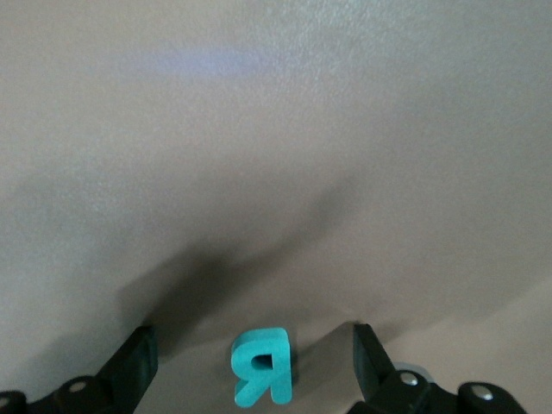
depth reading for the surface at column 410, row 360	16 cm
the surface at column 222, row 323 depth (from camera)	15 cm
dist the surface at column 222, row 323 to the surface at column 39, row 309	8 cm
distance from camera to the surface at column 177, row 198	13 cm
